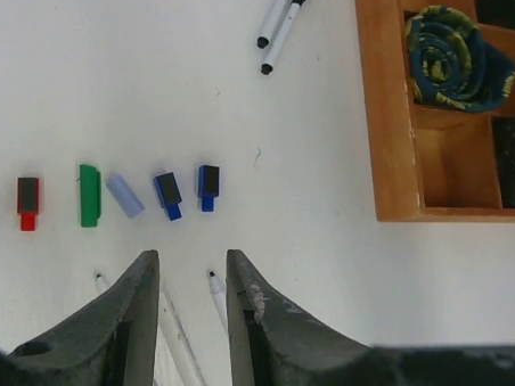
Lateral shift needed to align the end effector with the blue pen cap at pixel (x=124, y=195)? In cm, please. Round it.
5 left
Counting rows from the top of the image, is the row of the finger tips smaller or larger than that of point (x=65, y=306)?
smaller
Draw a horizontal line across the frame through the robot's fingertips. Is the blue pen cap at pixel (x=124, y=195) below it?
no
